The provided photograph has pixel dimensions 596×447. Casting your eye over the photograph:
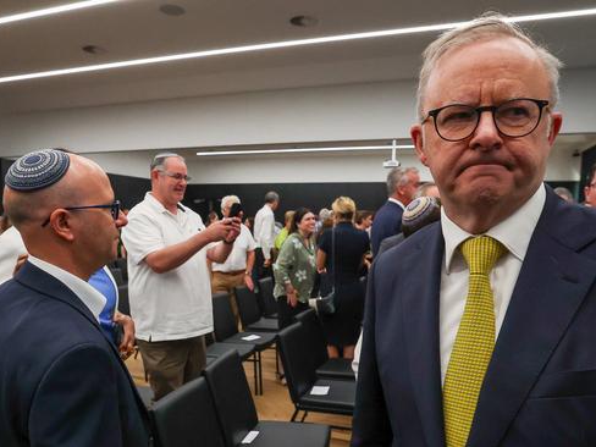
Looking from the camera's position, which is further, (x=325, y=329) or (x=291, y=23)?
(x=291, y=23)

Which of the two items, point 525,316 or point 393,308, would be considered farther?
point 393,308

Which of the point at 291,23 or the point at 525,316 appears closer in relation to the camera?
the point at 525,316

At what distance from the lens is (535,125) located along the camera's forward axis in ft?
2.22

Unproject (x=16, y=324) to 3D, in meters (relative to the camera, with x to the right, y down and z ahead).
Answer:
(-0.64, 0.23, 0.96)

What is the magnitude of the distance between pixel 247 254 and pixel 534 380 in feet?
14.9

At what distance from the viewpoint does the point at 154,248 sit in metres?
2.16

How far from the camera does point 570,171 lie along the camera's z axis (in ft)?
32.9

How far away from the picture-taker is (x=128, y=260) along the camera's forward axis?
2331mm

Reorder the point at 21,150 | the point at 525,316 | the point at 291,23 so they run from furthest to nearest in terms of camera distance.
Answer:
the point at 21,150 → the point at 291,23 → the point at 525,316

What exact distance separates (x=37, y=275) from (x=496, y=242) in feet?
3.48

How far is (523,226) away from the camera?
0.69 metres

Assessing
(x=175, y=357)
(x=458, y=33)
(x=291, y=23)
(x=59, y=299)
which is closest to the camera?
(x=458, y=33)

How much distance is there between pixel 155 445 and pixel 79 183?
1.02m

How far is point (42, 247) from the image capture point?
113 cm

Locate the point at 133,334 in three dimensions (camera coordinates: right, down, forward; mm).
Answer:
(-816, 550, 2085)

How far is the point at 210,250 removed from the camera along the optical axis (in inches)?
111

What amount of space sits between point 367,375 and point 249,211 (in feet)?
39.8

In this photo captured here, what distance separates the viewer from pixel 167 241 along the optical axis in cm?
227

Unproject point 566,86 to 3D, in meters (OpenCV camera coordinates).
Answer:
(3.63, -1.86, 5.47)

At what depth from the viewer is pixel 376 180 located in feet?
37.2

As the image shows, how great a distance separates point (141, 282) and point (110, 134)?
267 inches

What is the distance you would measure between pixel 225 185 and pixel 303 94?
7017 millimetres
